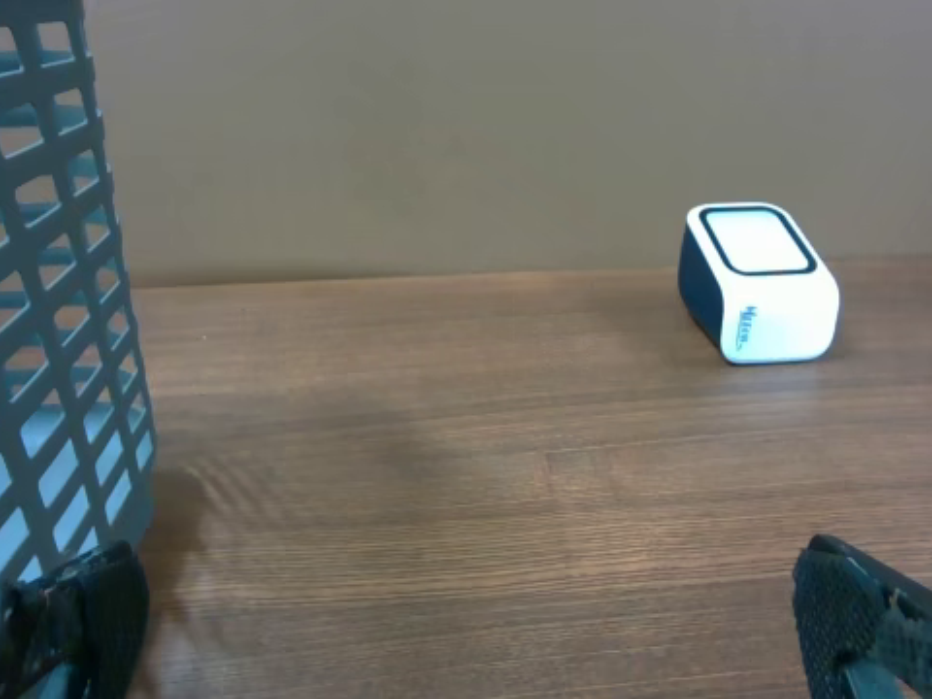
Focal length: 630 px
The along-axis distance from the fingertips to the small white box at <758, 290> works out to 35.3 centimeters.
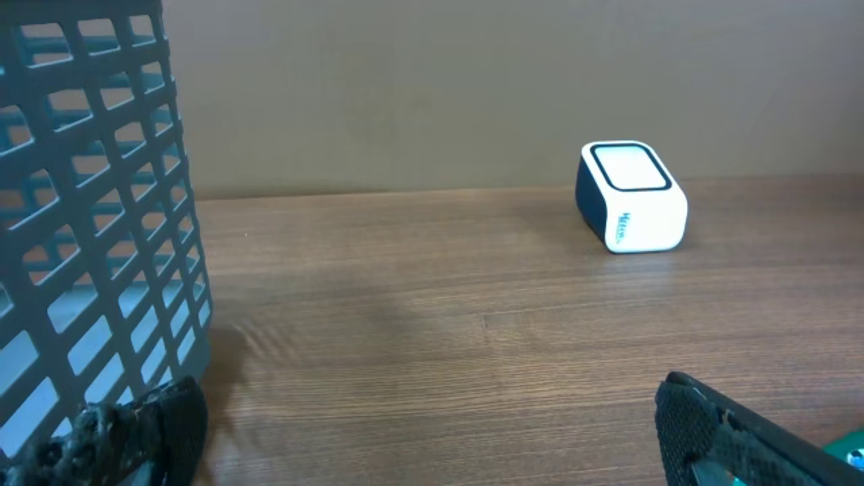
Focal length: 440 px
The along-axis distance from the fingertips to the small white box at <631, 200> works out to 35.4 centimeters.
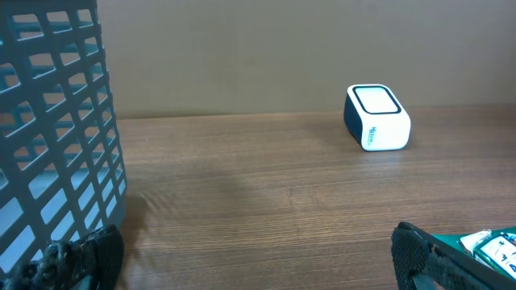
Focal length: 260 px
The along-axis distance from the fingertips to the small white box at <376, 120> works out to 35.1 centimeters.
